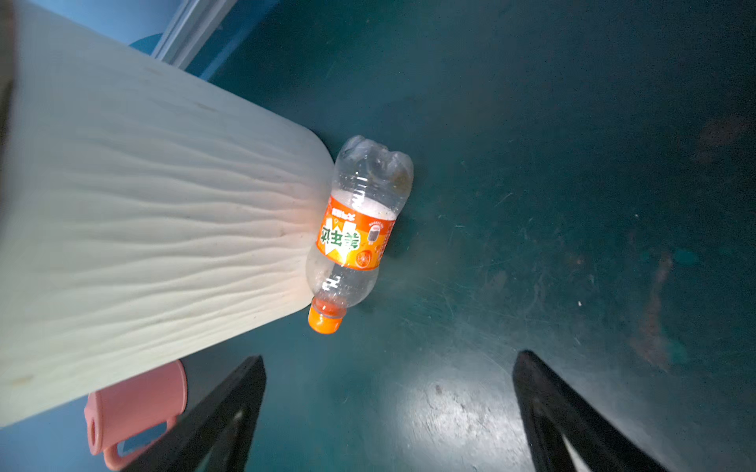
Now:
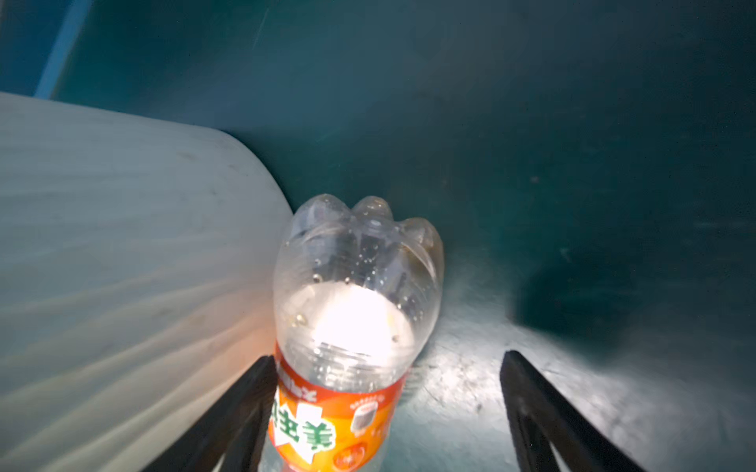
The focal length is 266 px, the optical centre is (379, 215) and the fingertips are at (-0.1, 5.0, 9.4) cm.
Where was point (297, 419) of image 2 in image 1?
[342, 232]
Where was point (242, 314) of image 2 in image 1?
[307, 197]
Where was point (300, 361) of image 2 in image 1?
[346, 197]
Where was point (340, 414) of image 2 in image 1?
[364, 228]
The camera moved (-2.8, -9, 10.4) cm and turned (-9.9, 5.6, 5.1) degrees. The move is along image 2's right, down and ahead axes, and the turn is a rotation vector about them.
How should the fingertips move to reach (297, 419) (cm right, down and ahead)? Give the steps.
In image 1: (342, 232)
Lens distortion: small
Without the rotation = (342, 232) rotated by (9.9, -5.6, -5.1) degrees = (315, 190)
Disparity in y = 190 - 419 = -229 px
Pixels from centre = 190 - 215 = -25 px
Depth = (focal length * move down - pixels from centre * move ahead) / disparity = (266 * (-9) - (-25) * 10.4) / (-229) = (-2394 - (-260)) / (-229) = -2134 / (-229) = 9.3 cm
Right of the camera: about -2.9 cm
Down from the camera: about 6.7 cm
Offset = (right, down, depth) - fingertips = (-2.9, 6.7, 9.3) - (-0.1, 5.0, 9.4) = (-2.8, 1.7, -0.1) cm
Between the fingers? maybe
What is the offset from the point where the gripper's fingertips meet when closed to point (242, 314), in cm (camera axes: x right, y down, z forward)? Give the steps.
In image 1: (307, 197)
Lens distortion: small
Without the rotation = (307, 197) rotated by (9.9, -5.6, -5.1) degrees = (272, 157)
Disparity in y = 157 - 314 = -157 px
Pixels from centre = 157 - 215 = -58 px
Depth = (focal length * move down - pixels from centre * move ahead) / disparity = (266 * (-9) - (-58) * 10.4) / (-157) = (-2394 - (-603.2)) / (-157) = -1790.8 / (-157) = 11.4 cm
Right of the camera: about -5.9 cm
Down from the camera: about 4.0 cm
Offset = (right, down, depth) - fingertips = (-5.9, 4.0, 11.4) - (-0.1, 5.0, 9.4) = (-5.8, -1.0, 2.0) cm
Between the fingers? no
